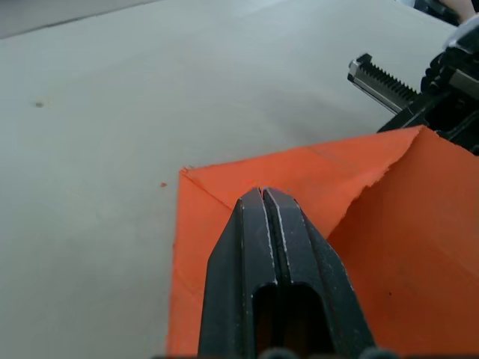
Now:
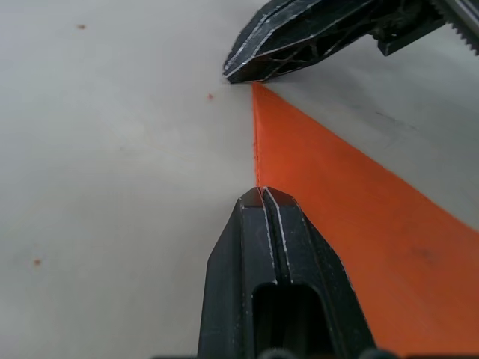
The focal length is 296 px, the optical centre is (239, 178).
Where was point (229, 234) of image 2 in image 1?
on the gripper
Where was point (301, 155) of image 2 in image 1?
hidden
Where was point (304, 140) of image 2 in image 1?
hidden
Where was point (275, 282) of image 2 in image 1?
on the gripper
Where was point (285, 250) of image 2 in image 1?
on the gripper
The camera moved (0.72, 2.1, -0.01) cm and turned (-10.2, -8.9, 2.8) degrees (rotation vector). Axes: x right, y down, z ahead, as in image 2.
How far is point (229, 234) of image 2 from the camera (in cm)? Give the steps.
Same point in image 1: it moves with the camera, so can't triangulate
Depth by eye ≈ 7.1 cm
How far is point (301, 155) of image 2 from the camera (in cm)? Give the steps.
Same point in image 1: hidden, so can't triangulate
Depth by eye ≈ 11.3 cm
